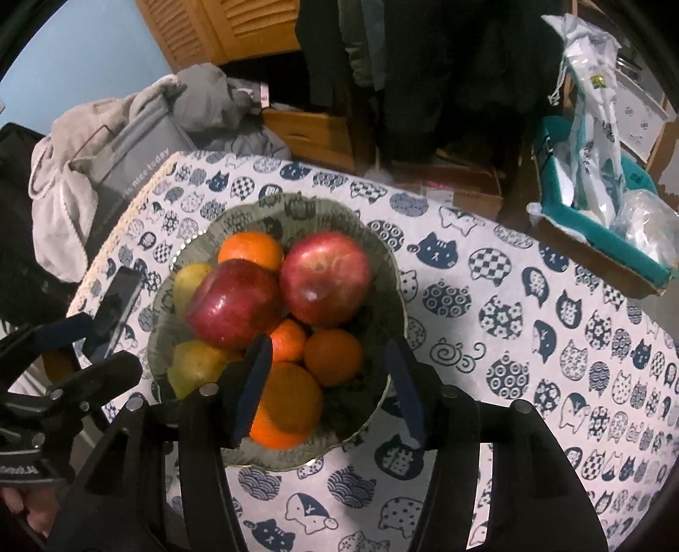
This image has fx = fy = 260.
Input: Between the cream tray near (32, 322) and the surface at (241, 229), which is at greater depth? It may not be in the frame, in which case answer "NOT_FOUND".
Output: NOT_FOUND
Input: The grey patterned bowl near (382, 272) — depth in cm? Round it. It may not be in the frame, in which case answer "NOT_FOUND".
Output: Approximately 19 cm
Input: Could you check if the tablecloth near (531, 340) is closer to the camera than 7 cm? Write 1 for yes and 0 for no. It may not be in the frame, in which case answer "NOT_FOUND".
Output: 0
